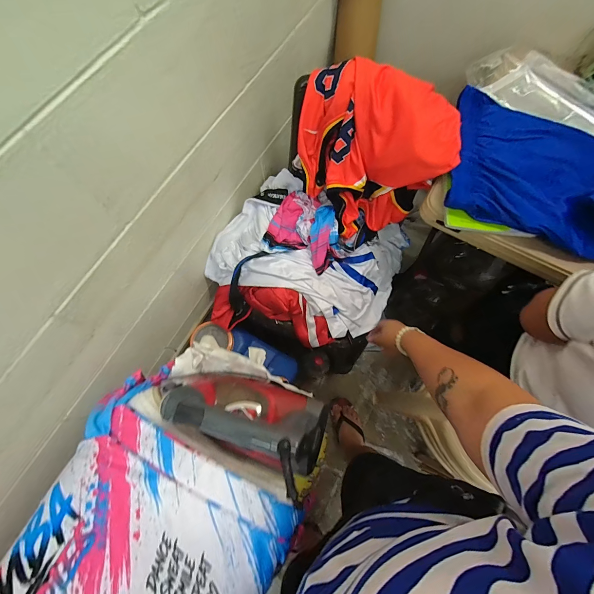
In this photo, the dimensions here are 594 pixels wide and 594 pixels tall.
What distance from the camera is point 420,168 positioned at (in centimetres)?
62.5

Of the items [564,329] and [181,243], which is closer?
[564,329]

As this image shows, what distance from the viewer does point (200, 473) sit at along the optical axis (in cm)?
43.9

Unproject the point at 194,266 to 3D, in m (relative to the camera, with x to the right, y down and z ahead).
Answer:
(-0.284, -0.086, 0.801)

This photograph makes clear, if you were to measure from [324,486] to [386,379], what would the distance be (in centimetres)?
47.2

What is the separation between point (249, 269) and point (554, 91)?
0.843 metres

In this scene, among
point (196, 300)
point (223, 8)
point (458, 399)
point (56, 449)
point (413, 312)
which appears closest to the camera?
point (458, 399)

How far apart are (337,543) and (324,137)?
0.757 meters

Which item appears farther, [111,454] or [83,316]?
[83,316]

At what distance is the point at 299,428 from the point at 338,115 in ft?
2.077

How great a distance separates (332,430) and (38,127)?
1.166m

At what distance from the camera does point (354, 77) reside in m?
0.606

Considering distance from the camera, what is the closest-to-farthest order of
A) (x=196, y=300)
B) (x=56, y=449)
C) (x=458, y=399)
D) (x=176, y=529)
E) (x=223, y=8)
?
(x=458, y=399) < (x=176, y=529) < (x=223, y=8) < (x=56, y=449) < (x=196, y=300)

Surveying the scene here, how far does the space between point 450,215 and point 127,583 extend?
81.5 cm

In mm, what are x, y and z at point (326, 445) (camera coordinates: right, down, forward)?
(117, 579, 1122)

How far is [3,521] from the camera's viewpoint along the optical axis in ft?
1.979

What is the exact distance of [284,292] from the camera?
754 mm

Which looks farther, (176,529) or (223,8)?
(223,8)

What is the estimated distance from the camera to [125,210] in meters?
0.514

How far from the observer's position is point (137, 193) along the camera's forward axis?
1.719 feet

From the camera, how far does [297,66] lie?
2.560 feet

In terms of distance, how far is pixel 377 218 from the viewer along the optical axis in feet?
2.529

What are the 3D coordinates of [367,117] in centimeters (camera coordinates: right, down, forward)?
(15.5, -39.5, 63.5)
